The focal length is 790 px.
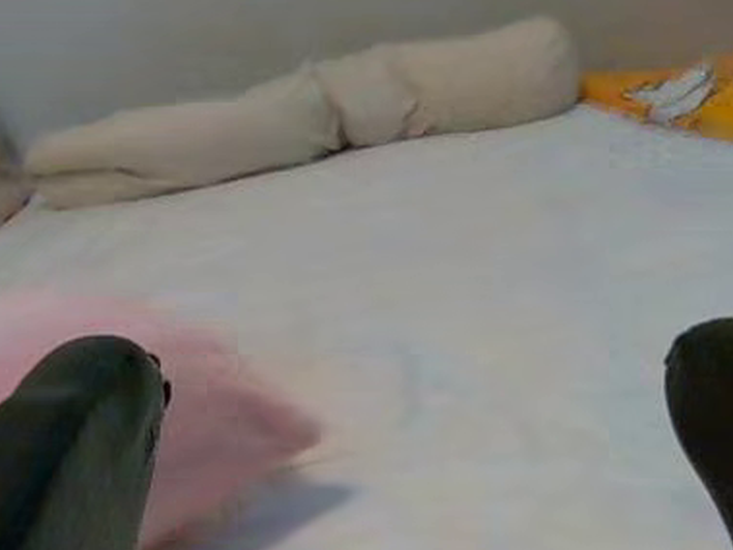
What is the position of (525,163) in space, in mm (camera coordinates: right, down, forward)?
(186, -129, 932)

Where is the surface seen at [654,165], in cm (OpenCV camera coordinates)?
(30.3, -11.4, 83.5)

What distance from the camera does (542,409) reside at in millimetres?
443

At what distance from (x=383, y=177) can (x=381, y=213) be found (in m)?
0.134

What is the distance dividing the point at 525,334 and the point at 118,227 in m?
0.664

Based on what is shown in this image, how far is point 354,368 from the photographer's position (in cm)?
53.4

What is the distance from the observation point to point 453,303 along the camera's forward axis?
606 mm

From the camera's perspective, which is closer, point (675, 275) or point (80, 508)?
point (80, 508)

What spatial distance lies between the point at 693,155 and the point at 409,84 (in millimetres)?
440

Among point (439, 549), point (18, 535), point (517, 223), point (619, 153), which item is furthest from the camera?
point (619, 153)

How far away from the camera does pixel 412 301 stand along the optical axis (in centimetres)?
62.5

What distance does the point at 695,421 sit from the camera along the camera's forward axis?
0.319 ft

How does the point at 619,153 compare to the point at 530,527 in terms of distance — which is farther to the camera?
the point at 619,153

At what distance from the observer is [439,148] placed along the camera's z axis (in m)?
1.073

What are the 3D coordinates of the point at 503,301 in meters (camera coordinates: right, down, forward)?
(0.103, 0.020, 0.592)

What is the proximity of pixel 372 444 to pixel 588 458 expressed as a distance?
120 mm

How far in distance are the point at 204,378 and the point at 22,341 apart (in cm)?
7.6

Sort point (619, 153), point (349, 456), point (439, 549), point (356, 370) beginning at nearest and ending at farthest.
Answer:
point (439, 549) < point (349, 456) < point (356, 370) < point (619, 153)

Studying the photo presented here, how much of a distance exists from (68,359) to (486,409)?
0.388m

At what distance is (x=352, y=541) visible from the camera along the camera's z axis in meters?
0.368

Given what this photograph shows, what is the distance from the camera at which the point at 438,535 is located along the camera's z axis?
1.185 feet

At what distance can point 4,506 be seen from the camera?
0.208 ft

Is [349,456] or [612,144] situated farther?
[612,144]
